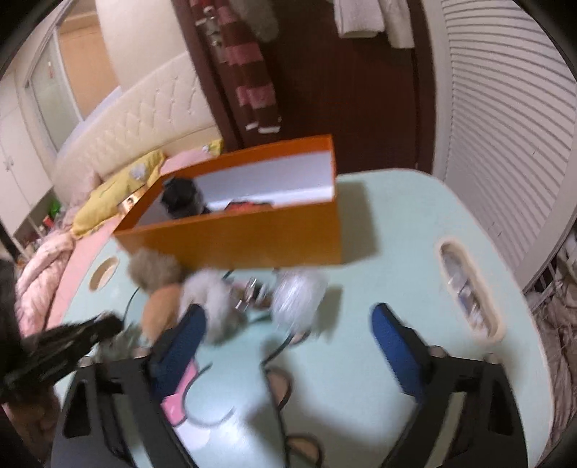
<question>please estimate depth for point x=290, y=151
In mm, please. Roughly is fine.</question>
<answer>It's 248 mm away.</answer>
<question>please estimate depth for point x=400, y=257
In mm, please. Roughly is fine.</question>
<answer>It's 184 mm away.</answer>
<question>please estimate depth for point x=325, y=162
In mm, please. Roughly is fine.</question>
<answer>It's 254 mm away.</answer>
